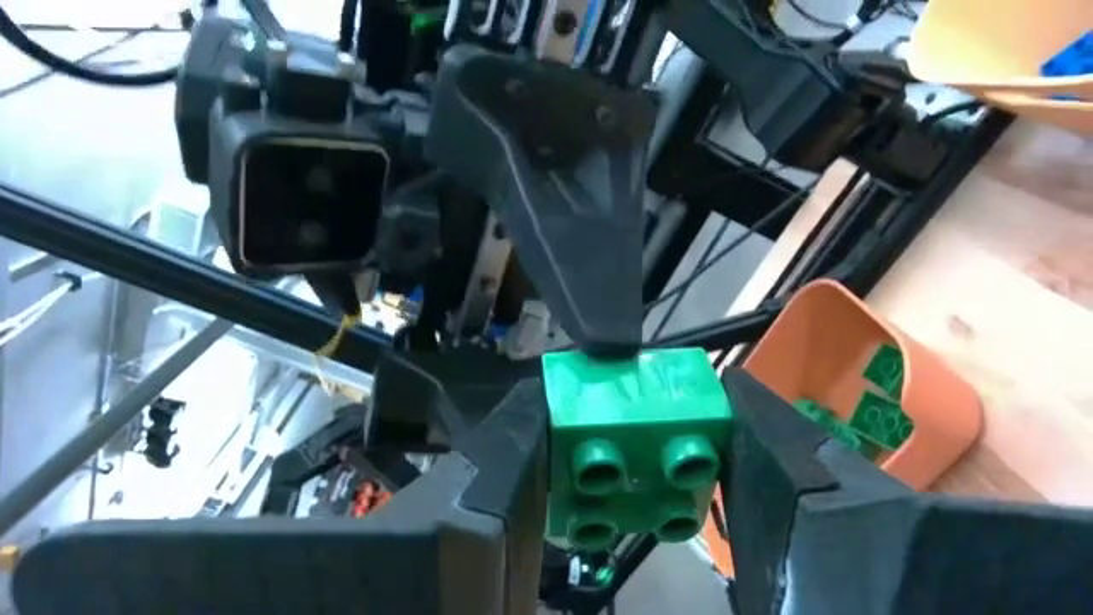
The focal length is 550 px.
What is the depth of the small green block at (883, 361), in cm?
41.6
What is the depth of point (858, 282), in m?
0.473
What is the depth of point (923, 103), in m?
0.450
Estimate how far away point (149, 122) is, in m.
3.272
